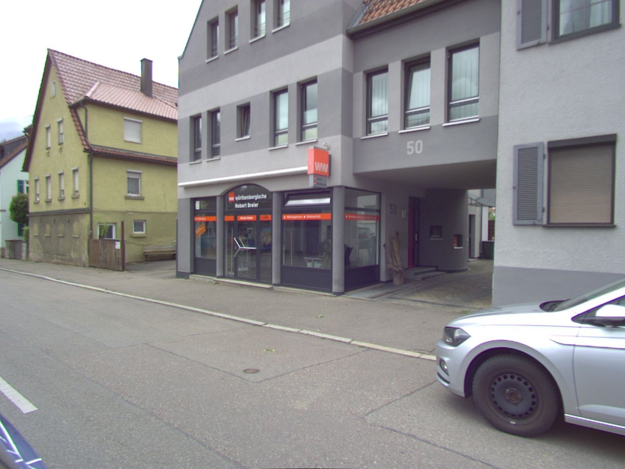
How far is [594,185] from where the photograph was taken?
6472 millimetres

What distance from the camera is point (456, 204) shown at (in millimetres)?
13815

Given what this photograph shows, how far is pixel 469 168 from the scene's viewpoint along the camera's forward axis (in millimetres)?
9348

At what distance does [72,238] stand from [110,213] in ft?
8.63

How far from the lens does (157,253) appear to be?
22739 mm

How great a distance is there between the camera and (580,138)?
255 inches

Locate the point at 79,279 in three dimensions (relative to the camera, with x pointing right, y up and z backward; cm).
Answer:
(-947, -177, -1582)

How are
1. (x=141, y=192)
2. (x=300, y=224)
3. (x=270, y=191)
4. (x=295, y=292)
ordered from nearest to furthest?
(x=295, y=292) → (x=270, y=191) → (x=300, y=224) → (x=141, y=192)

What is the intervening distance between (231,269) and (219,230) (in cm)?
133

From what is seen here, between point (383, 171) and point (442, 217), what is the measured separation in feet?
15.8

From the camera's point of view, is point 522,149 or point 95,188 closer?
point 522,149

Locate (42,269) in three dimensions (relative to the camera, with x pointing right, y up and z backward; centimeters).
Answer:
(-1409, -177, -2033)

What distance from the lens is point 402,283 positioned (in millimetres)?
11416

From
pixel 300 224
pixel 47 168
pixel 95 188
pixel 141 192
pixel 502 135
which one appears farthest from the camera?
pixel 47 168

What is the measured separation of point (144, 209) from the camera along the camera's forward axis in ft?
72.4

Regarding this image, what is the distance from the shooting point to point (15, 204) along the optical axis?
96.6 ft

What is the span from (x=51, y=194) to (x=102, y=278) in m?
10.8

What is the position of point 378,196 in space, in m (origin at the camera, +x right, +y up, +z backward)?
(2.23, 1.23, -13.10)

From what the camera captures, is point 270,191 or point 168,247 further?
point 168,247

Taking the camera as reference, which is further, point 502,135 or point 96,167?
point 96,167

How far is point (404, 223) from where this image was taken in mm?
12540

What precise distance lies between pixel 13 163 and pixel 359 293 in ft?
110

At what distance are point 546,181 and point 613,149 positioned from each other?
3.33ft
